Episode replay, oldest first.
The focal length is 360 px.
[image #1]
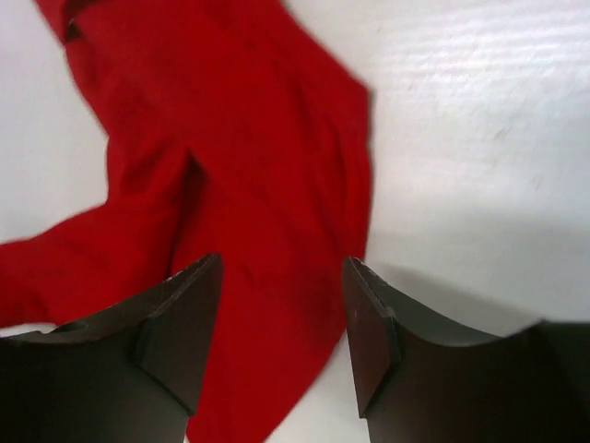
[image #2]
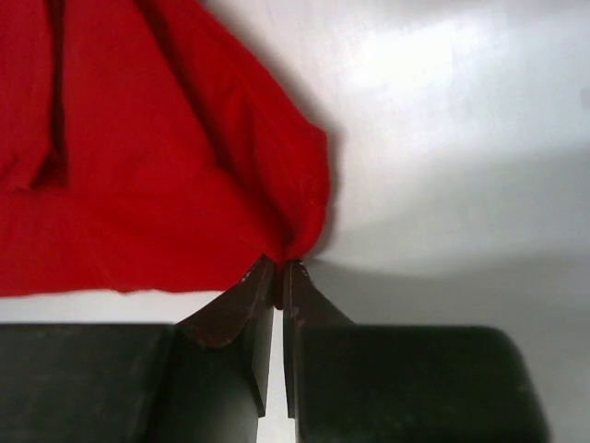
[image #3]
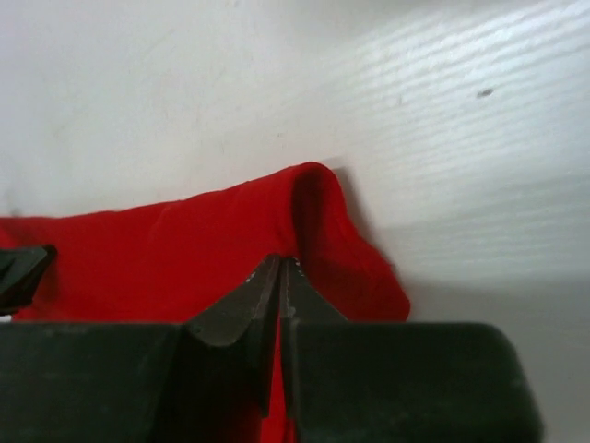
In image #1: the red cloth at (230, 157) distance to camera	20.8 centimetres.
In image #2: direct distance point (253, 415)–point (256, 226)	7.6 centimetres.
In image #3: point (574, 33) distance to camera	9.7 centimetres.
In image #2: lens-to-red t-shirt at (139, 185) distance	17.7 centimetres.
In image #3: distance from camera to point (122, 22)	22.9 centimetres.
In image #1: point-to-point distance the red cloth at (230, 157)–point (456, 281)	13.6 centimetres.
